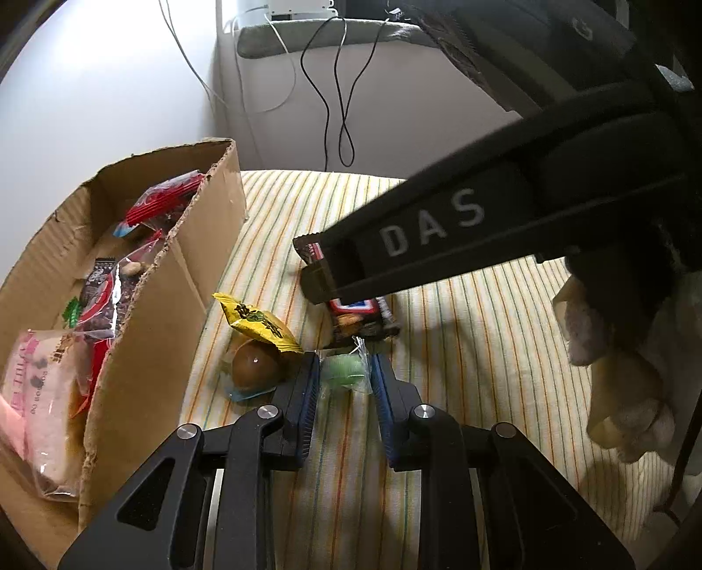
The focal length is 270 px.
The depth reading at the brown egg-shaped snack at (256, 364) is 11.0 centimeters.
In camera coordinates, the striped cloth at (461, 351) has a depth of 13.3 centimeters.
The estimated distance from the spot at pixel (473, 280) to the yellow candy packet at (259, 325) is 13.6 centimeters.
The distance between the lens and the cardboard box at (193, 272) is 11.4 centimeters.
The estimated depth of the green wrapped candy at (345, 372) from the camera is 10.8 centimeters.
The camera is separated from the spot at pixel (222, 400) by 11.1 centimeters.
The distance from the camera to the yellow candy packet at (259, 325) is 11.3 centimeters.
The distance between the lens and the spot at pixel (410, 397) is 8.5 centimeters.
